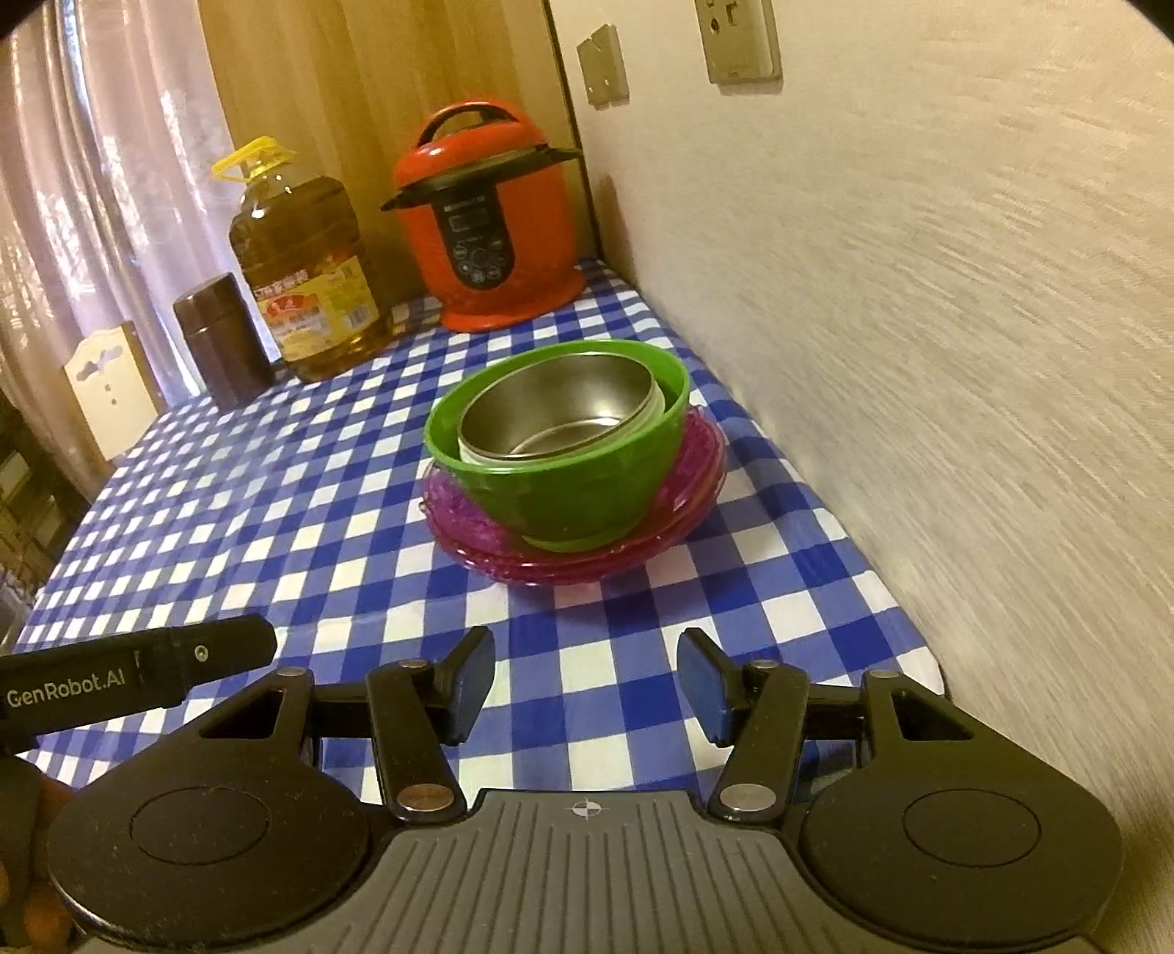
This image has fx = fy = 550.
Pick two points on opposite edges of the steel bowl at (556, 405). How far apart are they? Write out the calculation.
Real size ≈ 11.7 cm
Edge pixels: (460, 438), (652, 374)
Size in the image = √((652 - 460)² + (438 - 374)²) = 202 px
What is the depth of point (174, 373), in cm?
149.7
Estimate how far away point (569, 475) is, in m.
0.254
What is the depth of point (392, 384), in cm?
61.6
